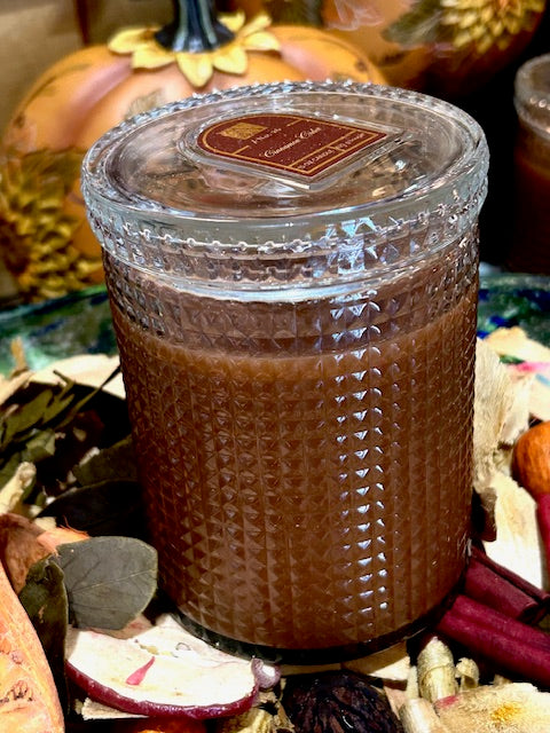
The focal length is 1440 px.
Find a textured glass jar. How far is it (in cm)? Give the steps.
Location: (298, 353)
Opposite edges: (280, 87), (321, 660)
Apparent span = √((321 − 280)² + (660 − 87)²) = 574 px
Actual span ≈ 13.1 cm
Distance = focal length × actual span ÷ apparent span = 1440 × 13.1 ÷ 574 = 32.9 cm
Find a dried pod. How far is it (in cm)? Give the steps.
Location: (337, 704)
Opposite edges: (283, 694), (395, 716)
Apparent span = √((395 − 283)² + (716 − 694)²) = 114 px
Actual span ≈ 2.6 cm
Distance = focal length × actual span ÷ apparent span = 1440 × 2.6 ÷ 114 = 32.8 cm
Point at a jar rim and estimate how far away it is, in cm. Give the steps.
Location: (306, 226)
Opposite edges: (89, 212), (485, 178)
Apparent span = √((485 − 89)² + (212 − 178)²) = 397 px
Actual span ≈ 8.5 cm
Distance = focal length × actual span ÷ apparent span = 1440 × 8.5 ÷ 397 = 30.8 cm
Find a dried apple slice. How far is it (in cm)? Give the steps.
Location: (160, 671)
Opposite edges: (67, 653), (257, 687)
Apparent span = √((257 − 67)² + (687 − 653)²) = 193 px
Actual span ≈ 4.5 cm
Distance = focal length × actual span ÷ apparent span = 1440 × 4.5 ÷ 193 = 33.6 cm
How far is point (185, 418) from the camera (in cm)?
33.0
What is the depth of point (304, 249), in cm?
30.0
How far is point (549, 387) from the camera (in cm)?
42.5
